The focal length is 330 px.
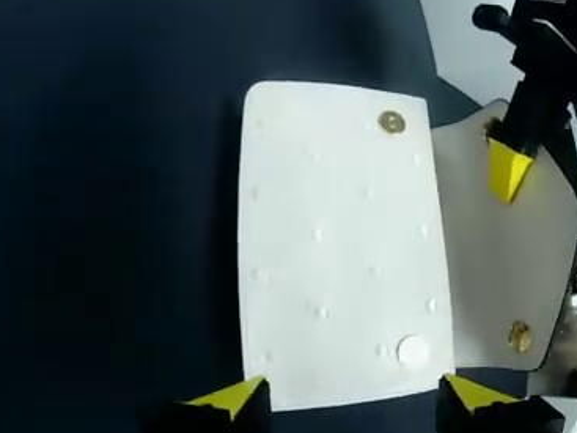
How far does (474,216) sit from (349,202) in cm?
9.8

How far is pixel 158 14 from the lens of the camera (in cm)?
22.8

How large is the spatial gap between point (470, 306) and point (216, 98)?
24.6cm

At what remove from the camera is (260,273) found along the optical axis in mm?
176

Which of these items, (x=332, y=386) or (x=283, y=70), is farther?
(x=283, y=70)

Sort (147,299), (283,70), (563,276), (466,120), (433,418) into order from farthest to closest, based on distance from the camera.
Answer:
(433,418) > (283,70) > (466,120) > (147,299) > (563,276)

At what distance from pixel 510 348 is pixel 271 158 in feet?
0.633

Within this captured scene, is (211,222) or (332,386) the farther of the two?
(211,222)

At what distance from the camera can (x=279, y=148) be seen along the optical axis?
0.196 metres

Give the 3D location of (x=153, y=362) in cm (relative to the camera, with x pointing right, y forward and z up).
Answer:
(-9.2, 19.0, -9.0)

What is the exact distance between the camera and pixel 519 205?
179 mm

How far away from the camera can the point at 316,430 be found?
23.9 centimetres

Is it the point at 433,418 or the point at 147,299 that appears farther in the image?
the point at 433,418

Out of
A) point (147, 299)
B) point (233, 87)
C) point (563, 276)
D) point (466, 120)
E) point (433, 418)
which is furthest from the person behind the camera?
point (433, 418)

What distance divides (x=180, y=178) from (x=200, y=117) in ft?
0.166

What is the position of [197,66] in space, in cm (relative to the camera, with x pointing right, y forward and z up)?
(-7.7, 24.2, 11.9)

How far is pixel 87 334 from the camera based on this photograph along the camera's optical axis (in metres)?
0.172

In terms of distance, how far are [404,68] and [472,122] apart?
0.214 meters

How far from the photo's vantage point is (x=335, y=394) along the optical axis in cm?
16.0

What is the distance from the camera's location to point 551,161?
0.159 m

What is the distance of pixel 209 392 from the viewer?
0.204 metres

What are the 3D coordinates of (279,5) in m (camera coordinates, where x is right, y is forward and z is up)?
(-0.020, 0.298, 0.218)

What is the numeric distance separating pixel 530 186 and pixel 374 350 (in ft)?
0.472
